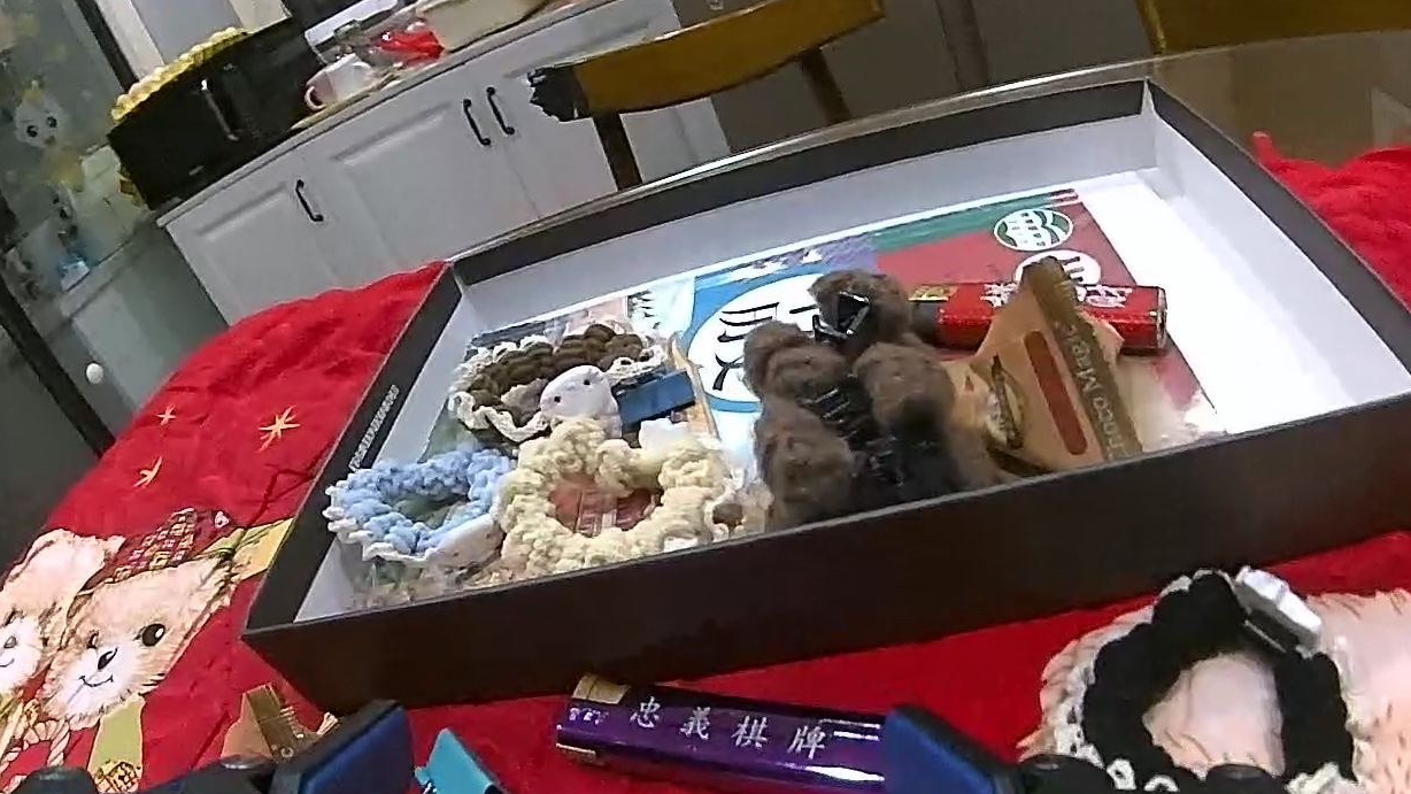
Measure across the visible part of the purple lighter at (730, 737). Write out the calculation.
Actual size ≈ 2.0 cm
Edge pixels: (723, 790), (736, 699)
Size in pixels = √((736 − 723)² + (790 − 699)²) = 92 px
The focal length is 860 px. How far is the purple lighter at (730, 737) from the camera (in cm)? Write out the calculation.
Depth = focal length × actual size / size in pixels = 860 × 2.0 / 92 = 18.7 cm
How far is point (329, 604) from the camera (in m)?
0.26
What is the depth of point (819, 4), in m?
0.89
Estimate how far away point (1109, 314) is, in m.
0.21
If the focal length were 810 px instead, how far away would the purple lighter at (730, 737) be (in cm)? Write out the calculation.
Depth = focal length × actual size / size in pixels = 810 × 2.0 / 92 = 17.6 cm
